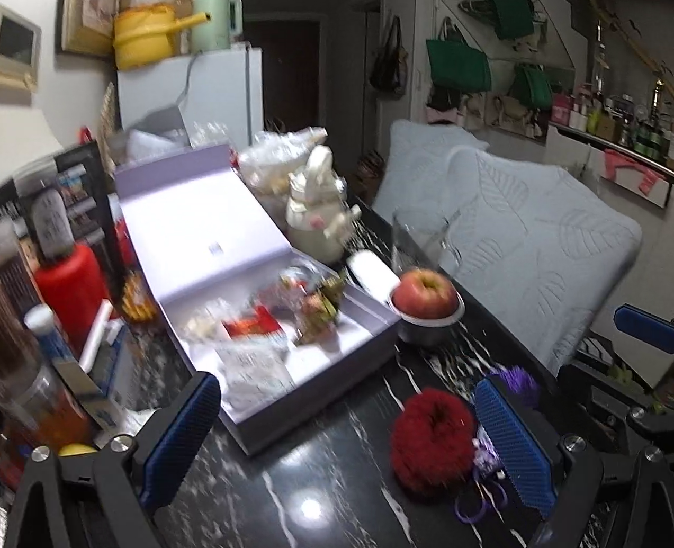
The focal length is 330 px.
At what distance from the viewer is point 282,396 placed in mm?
273

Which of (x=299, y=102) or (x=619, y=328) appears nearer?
(x=619, y=328)

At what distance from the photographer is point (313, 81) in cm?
343.3

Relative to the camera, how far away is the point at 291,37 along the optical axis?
3.054 metres

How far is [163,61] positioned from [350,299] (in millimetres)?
1005

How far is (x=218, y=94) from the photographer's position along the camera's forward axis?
92.3 cm

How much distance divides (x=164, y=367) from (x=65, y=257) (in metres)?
0.186

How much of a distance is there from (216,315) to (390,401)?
23.4 cm

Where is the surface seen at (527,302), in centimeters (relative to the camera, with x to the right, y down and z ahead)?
(33.4, 4.9, 50.0)

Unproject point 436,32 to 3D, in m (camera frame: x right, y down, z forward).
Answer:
(0.624, -1.558, 1.591)

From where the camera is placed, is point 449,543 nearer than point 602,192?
Yes

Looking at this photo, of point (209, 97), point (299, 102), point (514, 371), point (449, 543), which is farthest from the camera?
point (299, 102)

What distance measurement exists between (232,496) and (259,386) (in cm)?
11.5

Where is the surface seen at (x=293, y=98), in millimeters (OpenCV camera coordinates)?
(-533, -2096, 3472)

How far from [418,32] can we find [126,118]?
1.710m

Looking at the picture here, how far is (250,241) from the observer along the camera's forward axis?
48.1 centimetres

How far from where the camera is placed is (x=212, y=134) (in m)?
0.751

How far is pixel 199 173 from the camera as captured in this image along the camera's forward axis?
0.533 metres

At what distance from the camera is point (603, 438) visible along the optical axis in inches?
9.83

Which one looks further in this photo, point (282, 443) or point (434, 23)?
point (434, 23)

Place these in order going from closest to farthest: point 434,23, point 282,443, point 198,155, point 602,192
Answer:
1. point 282,443
2. point 198,155
3. point 602,192
4. point 434,23

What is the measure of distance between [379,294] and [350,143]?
10.573ft

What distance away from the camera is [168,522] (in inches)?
7.78
